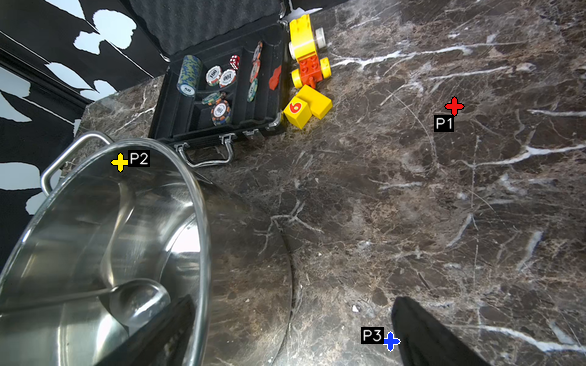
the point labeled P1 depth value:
256 millimetres
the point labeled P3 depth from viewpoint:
214 millimetres
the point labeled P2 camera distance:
212 millimetres
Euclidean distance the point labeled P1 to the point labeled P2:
390 millimetres
